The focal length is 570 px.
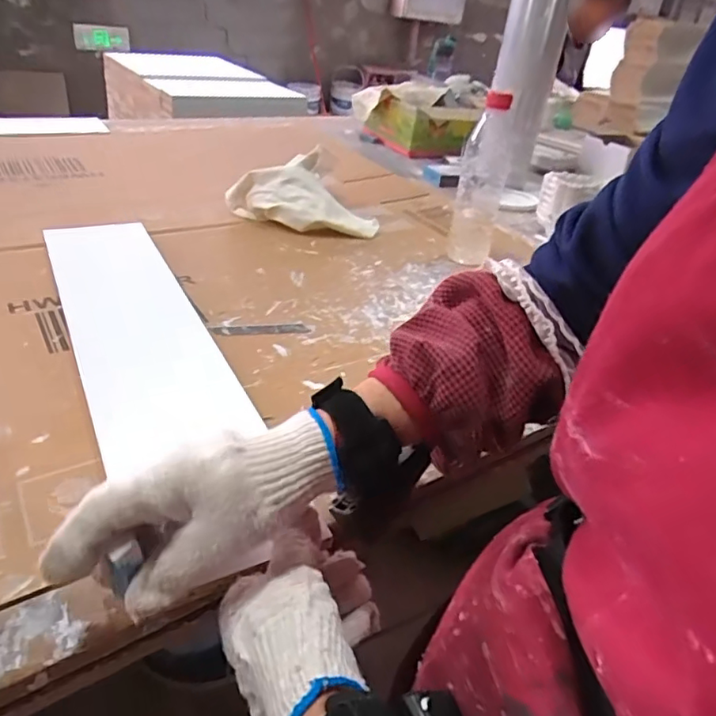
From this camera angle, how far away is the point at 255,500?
0.955ft

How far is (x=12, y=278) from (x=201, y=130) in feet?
2.57

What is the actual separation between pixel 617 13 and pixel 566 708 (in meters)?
2.73

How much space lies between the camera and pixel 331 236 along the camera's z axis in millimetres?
815

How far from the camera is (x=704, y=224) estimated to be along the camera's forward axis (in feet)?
0.52

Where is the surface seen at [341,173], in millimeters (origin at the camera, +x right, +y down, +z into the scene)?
(-31, -334, 1014)

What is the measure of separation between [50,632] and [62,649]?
0.042 ft

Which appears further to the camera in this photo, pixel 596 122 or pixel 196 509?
pixel 596 122

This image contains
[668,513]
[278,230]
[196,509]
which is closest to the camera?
[668,513]

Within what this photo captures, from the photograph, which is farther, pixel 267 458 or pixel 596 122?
pixel 596 122

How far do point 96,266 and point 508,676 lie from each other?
576mm

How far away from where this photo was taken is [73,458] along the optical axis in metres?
0.41

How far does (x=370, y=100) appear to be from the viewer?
1.36 meters

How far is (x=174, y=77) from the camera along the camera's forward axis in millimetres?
2252

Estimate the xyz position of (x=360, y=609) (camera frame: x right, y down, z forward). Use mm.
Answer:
(1, 160, 366)

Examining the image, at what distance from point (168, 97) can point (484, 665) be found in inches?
88.53

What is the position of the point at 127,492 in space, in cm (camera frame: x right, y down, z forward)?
(-11.4, 6.6, 27.7)

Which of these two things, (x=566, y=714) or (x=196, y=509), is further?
(x=196, y=509)

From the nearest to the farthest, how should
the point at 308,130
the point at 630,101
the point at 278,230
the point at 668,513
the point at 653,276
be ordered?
the point at 668,513
the point at 653,276
the point at 278,230
the point at 308,130
the point at 630,101

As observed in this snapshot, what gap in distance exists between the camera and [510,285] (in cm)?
31.9

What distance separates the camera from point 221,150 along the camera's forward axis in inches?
49.41

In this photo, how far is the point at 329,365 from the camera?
552 millimetres

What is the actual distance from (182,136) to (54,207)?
0.47 m
